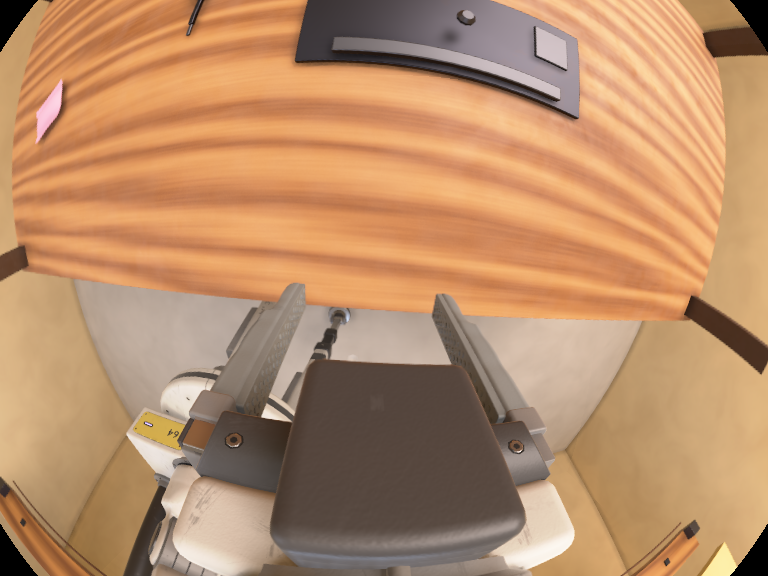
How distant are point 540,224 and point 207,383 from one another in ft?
1.757

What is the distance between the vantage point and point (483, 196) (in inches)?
10.91

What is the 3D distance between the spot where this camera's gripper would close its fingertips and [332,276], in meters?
0.148

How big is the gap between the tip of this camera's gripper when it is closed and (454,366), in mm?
120

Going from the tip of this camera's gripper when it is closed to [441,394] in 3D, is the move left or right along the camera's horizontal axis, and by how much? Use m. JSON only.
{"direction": "right", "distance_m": 0.018}

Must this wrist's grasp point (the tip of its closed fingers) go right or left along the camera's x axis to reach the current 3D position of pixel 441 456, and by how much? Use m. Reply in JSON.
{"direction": "right", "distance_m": 0.016}

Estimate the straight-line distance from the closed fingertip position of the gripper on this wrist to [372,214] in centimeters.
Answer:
14.2

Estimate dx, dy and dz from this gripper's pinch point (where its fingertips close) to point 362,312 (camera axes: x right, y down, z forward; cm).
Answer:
(-8.7, 10.1, 103.6)

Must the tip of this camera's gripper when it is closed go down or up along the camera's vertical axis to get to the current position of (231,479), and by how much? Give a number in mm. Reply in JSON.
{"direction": "down", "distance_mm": 31}

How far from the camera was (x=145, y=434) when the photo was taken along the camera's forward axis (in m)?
0.289

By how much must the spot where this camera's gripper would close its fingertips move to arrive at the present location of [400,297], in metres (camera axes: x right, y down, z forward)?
(0.028, 0.003, 0.151)

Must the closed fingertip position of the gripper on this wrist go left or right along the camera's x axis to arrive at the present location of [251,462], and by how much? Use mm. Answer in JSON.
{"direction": "left", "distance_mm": 19}

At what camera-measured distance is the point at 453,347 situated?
0.421ft

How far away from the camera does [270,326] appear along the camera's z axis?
11.1 centimetres

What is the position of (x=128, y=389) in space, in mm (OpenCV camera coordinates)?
(-2082, 827, 1399)

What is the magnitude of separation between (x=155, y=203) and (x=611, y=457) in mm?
2834

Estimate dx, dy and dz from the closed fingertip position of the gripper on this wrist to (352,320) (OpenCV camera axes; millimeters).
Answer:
(-134, 139, 1049)

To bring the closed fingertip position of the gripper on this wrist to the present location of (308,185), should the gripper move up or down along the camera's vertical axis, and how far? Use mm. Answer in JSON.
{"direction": "up", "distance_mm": 116}

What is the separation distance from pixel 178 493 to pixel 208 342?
1200 millimetres

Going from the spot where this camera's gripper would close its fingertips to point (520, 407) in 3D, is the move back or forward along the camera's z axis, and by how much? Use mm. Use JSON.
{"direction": "back", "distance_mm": 89}
